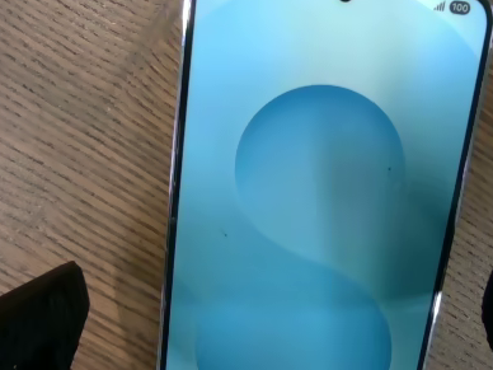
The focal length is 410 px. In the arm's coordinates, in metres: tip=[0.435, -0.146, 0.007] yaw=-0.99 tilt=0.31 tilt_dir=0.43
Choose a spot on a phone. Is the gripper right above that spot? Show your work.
Phone: pixel (317, 167)
Spot straight below the gripper: (286, 268)
Gap right in the image ≈ 0.008 m
Gap up in the image ≈ 0.026 m
Image right, in the arm's axes = (cos(yaw), sin(yaw)) = (cos(-0.99), sin(-0.99)) = (0.549, -0.836)
Image up, in the arm's axes = (-sin(yaw), cos(yaw)) = (0.836, 0.549)
Move = gap right * image right + gap up * image up = 0.008 * (0.549, -0.836) + 0.026 * (0.836, 0.549) = (0.026, 0.008) m
New position = tip + move = (0.435, -0.146) + (0.026, 0.008) = (0.461, -0.138) m
Length of the move = sqrt(0.026^2 + 0.008^2) = 0.027 m
Lined up (within 0.02 m)? 0.027 >= 0.02, so no
